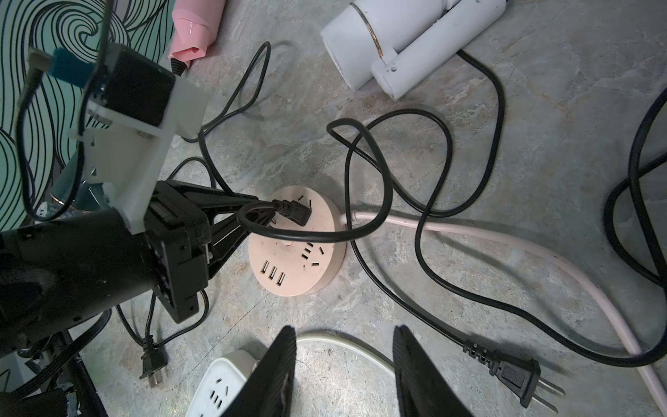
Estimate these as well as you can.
Prompt: side-to-side offset of the round peach socket hub at pixel (296, 263) from fingertips
[A] left: 4 centimeters
[B] right: 4 centimeters
Response: [A]

Prompt: How far left or right, up or down, and forward or back must the fingertips move to reach the gold-banded white blow dryer at pixel (346, 46)?
[A] right: 1 centimeter, up: 12 centimeters, forward: 21 centimeters
[B] right: 1 centimeter, down: 12 centimeters, forward: 21 centimeters
Response: [A]

Prompt: What is the distance between the camera and the round peach socket hub at pixel (296, 263)?
[A] 12 centimeters
[B] 24 centimeters
Response: [B]

Prompt: how far left or right do the fingers have to go to be in line with the black plug at pixel (298, 213)
[A] right: 4 centimeters
[B] left: 4 centimeters
Response: [B]

